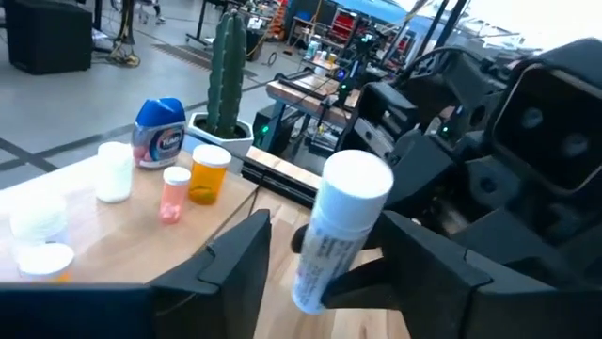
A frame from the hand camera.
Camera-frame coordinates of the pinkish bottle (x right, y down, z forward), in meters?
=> -0.135, 0.003, 0.324
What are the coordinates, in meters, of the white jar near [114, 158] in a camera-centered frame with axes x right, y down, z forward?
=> -0.199, -0.014, 0.318
